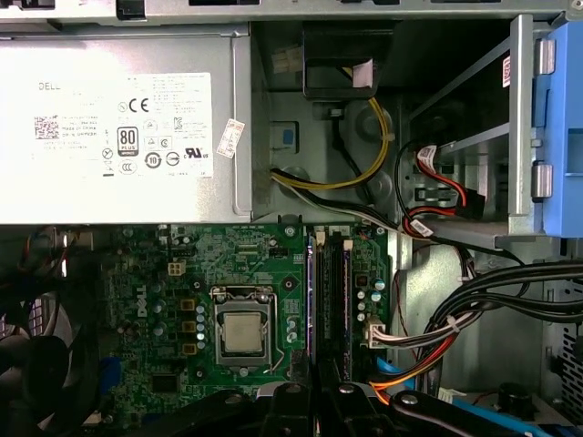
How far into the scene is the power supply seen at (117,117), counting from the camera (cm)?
about 14.8 cm
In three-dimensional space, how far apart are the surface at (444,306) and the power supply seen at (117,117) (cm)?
about 22.7 cm
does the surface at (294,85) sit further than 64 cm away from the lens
no
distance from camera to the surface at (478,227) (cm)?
about 18.2 cm
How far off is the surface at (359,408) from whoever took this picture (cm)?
about 9.9 cm
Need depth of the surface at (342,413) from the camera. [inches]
about 3.8 in
